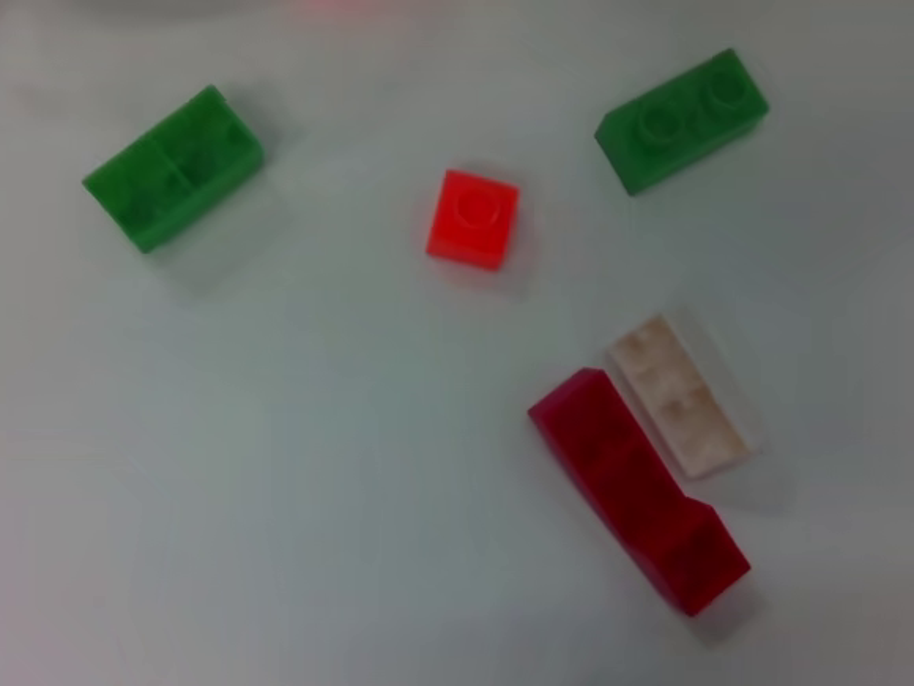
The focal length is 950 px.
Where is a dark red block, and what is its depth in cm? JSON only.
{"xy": [639, 491], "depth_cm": 18.9}
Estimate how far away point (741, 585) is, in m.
0.20
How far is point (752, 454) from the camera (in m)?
0.20
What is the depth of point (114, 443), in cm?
19.2
